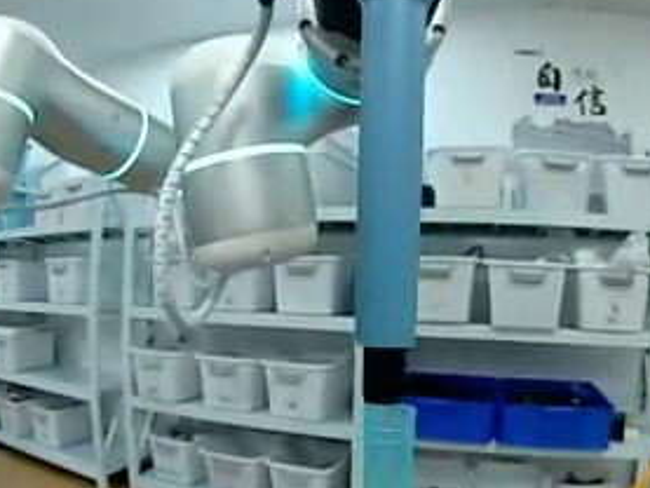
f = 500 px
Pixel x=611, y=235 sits 1840 mm from the camera.
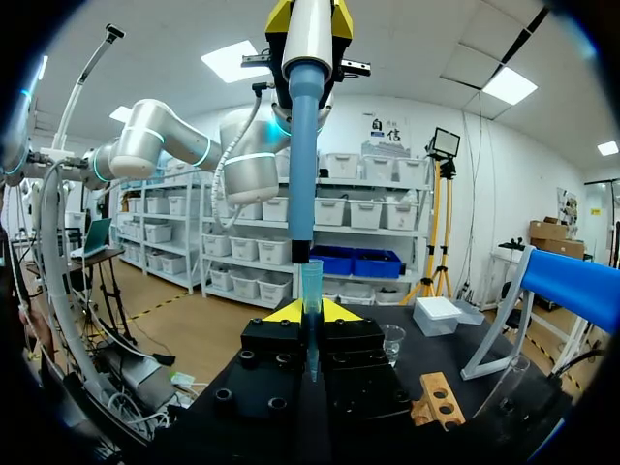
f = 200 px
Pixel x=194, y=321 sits 1560 mm from the camera.
